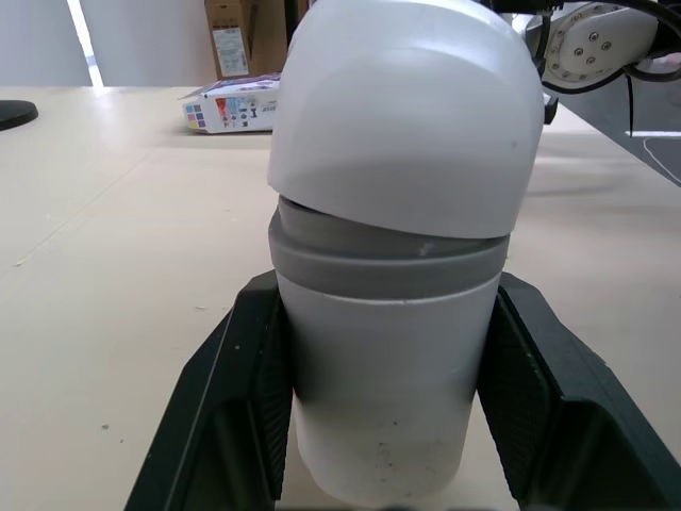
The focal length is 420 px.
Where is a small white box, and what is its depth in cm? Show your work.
Location: (230, 105)
Edge pixels: (229, 80), (235, 131)
Size in the image = √((235 - 229)² + (131 - 80)²) = 51 px
Physical size ≈ 4.5 cm
Distance from the camera = focal length × physical size / size in the image = 420 × 4.5 / 51 = 37.1 cm
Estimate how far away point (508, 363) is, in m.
0.071
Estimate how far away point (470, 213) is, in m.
0.061
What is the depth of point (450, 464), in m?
0.087
